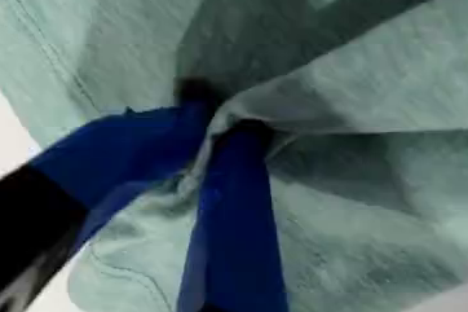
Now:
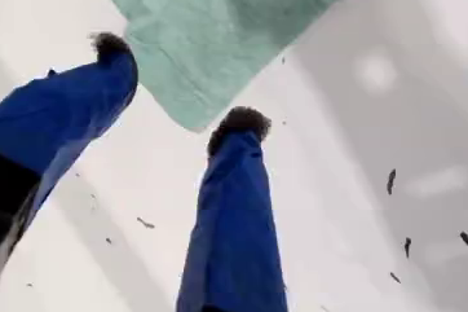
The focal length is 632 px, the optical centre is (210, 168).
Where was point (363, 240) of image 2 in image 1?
out of view
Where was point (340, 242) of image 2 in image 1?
out of view
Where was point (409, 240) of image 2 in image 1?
out of view
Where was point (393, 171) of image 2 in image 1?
out of view
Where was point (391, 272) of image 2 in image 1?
out of view
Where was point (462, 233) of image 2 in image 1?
out of view
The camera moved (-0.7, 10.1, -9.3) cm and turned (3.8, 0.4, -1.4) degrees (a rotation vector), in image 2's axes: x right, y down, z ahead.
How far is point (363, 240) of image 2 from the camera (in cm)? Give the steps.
In image 1: out of view, so can't triangulate
Estimated depth: about 27.5 cm
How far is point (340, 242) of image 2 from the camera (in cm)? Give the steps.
In image 1: out of view, so can't triangulate
Estimated depth: about 28.1 cm
